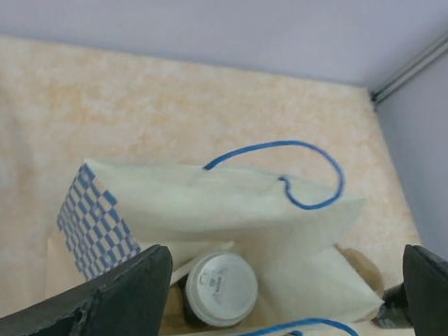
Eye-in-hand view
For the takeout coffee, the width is 8.9 centimetres.
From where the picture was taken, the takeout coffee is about 48.8 centimetres away.
